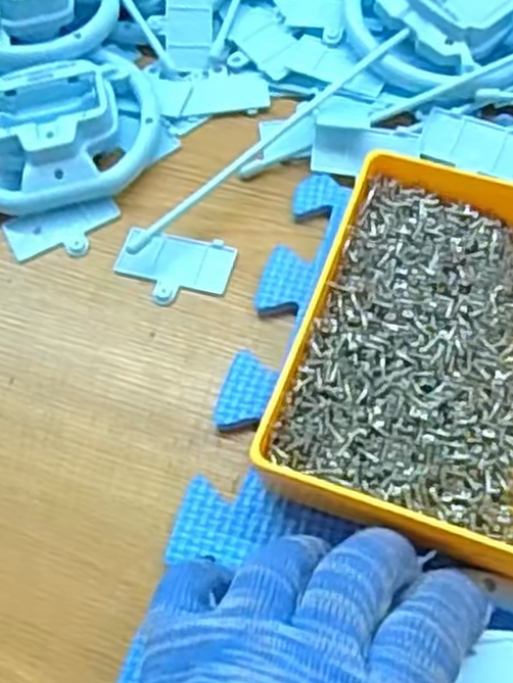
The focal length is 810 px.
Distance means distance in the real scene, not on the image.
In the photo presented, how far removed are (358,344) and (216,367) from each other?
0.228 ft

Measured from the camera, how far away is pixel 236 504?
31.1 cm

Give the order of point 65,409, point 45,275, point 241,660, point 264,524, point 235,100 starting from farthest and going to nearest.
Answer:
1. point 235,100
2. point 45,275
3. point 65,409
4. point 264,524
5. point 241,660

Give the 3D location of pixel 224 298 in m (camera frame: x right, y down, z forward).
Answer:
(-0.014, -0.020, 0.365)

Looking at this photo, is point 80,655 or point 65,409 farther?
point 65,409

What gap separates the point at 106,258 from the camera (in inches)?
15.00

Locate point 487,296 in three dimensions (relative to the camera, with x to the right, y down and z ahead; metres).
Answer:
(0.092, -0.018, 0.324)

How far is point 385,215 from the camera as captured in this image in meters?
0.33

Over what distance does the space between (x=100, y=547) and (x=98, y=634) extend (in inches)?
1.20

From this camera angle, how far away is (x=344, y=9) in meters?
0.41

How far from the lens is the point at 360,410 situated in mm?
294

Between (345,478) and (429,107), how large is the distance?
8.21 inches

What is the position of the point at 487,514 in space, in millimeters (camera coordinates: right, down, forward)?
(78, 58, 283)

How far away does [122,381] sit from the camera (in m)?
0.35

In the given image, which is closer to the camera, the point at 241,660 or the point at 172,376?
the point at 241,660

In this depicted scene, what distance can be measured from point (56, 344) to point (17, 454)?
0.05 metres

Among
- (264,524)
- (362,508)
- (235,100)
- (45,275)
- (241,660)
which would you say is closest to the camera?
(241,660)

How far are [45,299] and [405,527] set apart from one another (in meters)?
0.19

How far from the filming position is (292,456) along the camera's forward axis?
0.28 metres

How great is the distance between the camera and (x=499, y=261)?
334 millimetres

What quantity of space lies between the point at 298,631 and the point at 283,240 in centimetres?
19.0

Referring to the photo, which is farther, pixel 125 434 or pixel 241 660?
pixel 125 434

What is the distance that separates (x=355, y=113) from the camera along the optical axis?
0.39m
